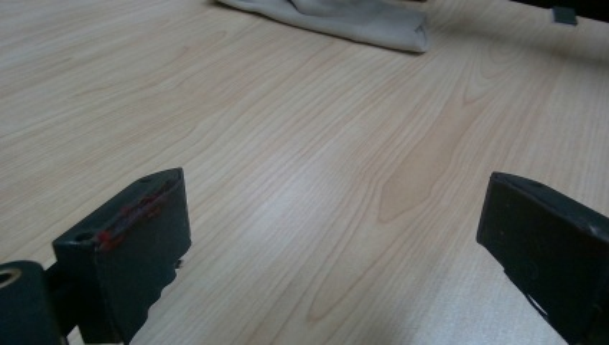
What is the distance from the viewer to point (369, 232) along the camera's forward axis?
15.0cm

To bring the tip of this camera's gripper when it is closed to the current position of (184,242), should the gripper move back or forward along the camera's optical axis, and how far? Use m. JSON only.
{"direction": "back", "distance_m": 0.025}

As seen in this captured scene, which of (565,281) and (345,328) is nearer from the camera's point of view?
(565,281)

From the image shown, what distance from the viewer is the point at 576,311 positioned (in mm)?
63

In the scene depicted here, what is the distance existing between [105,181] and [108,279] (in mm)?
131

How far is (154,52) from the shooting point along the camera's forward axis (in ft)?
0.88

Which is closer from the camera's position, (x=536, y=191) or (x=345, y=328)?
(x=536, y=191)

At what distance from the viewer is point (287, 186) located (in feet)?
0.55

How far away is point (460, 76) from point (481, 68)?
0.03 meters

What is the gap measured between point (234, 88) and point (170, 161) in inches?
3.20

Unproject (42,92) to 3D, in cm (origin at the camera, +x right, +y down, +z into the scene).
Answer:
(-18.9, -5.8, 22.4)

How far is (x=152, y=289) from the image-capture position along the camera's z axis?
7.4 centimetres

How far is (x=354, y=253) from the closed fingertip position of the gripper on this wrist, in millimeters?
44

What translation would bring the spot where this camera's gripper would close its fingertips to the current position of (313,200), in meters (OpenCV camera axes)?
(-0.005, 0.008, 0.050)

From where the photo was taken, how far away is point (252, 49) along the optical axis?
273 mm

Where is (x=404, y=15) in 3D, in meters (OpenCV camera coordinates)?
(0.099, -0.153, 0.302)

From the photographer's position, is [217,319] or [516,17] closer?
[217,319]

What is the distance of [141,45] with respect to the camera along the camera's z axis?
10.88 inches

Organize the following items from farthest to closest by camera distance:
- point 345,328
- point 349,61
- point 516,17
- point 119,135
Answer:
point 516,17 > point 349,61 > point 119,135 > point 345,328

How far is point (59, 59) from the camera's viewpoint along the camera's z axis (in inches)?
10.11

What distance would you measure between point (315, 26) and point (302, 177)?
0.625ft

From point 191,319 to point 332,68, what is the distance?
0.21 metres

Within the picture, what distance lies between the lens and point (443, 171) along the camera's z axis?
0.585 ft

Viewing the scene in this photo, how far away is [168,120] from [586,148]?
26.8 cm

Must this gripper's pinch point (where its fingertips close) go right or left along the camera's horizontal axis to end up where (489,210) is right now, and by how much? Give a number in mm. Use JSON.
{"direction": "right", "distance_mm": 40}

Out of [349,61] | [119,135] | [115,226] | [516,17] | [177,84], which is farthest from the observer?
[516,17]

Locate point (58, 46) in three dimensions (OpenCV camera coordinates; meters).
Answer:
(-0.216, -0.111, 0.272)
